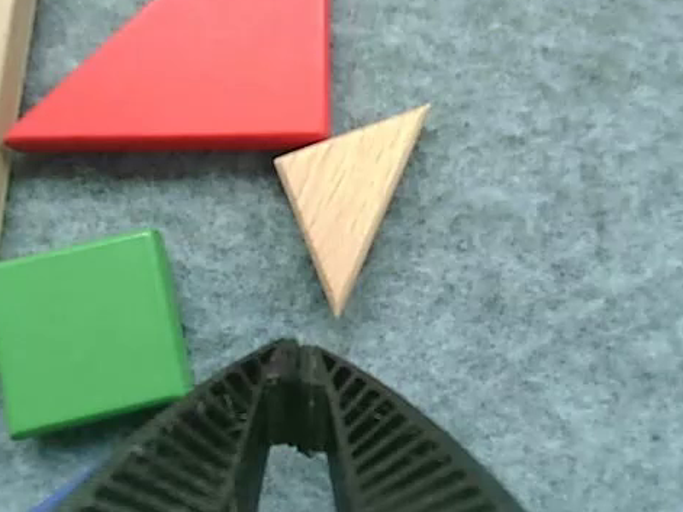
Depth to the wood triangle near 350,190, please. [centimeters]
The camera is 13.0 centimeters from the wood triangle near 350,190.
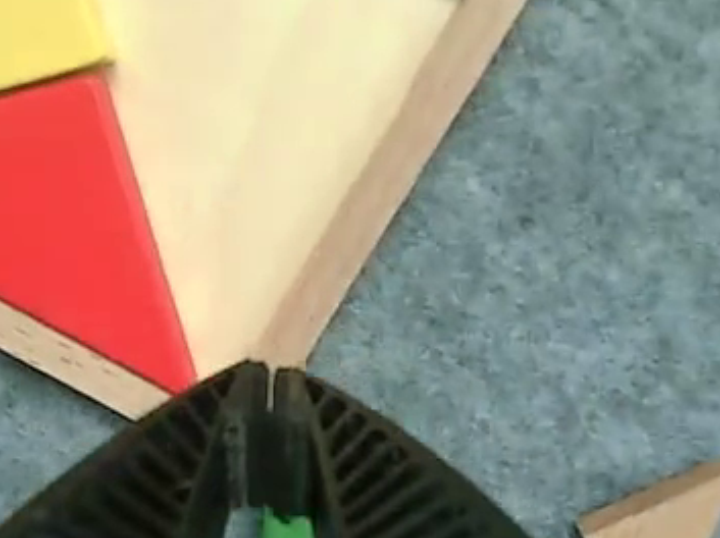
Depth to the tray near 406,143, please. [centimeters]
The camera is 17.5 centimeters from the tray near 406,143.
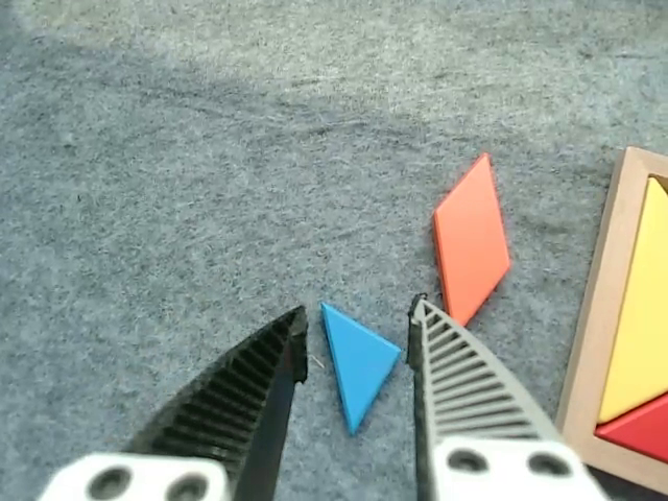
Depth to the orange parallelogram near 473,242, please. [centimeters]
The camera is 17.6 centimeters from the orange parallelogram near 473,242.
